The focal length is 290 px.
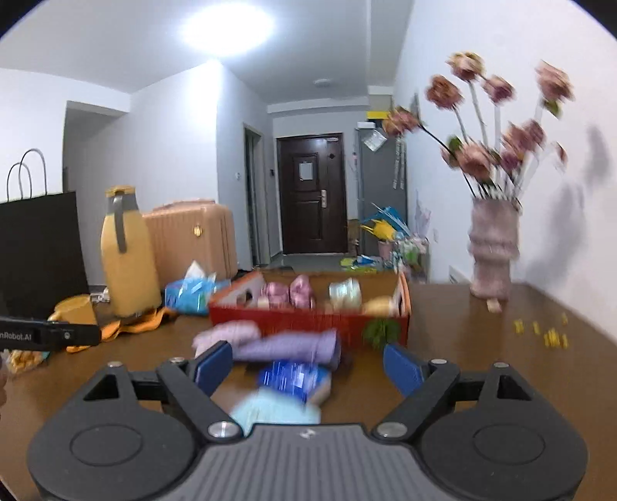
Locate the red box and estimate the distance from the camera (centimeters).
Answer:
(309, 322), 43.2 centimeters

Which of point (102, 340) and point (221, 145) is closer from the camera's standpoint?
point (102, 340)

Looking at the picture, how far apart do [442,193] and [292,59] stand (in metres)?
2.57

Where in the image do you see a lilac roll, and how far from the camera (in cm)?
[287,347], 37.0 cm

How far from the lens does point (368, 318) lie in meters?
0.41

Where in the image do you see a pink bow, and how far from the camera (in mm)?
(289, 293), 615 mm

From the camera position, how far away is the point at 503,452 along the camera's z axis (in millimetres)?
42

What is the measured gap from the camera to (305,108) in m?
4.29

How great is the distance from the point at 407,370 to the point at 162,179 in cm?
353.5

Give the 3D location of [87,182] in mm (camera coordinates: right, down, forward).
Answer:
(-3278, -1415, 3105)

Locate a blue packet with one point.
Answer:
(293, 378)

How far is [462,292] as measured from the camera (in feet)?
2.18

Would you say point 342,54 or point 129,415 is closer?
point 129,415

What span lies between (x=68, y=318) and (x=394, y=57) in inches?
135.33

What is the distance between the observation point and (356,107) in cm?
432.1

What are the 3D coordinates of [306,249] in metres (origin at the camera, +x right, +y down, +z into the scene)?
(-0.063, -0.524, 5.206)

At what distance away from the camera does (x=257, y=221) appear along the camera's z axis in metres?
4.24

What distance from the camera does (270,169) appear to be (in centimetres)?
461.8

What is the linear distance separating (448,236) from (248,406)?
1.68 metres

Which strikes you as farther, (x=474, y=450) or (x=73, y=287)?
(x=73, y=287)

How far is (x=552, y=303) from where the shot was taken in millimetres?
525

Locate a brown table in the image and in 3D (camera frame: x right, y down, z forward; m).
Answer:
(482, 347), at (0.283, 0.113, 0.399)
